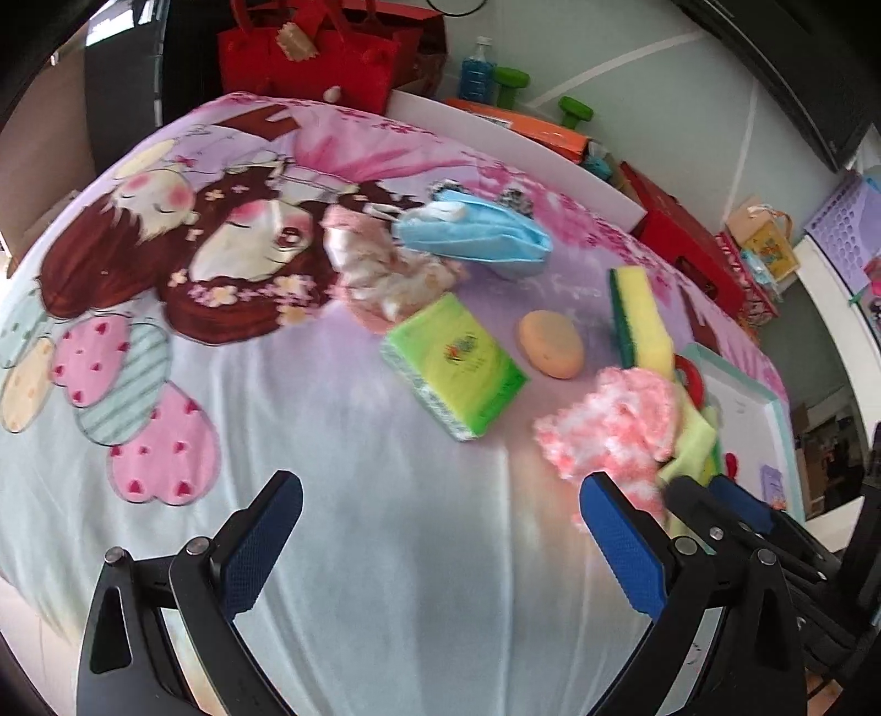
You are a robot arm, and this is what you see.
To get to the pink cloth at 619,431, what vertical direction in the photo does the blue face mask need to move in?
down

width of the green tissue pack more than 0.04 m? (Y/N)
Y

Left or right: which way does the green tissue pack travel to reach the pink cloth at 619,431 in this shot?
right

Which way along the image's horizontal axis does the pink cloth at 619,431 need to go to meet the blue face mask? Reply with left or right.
left

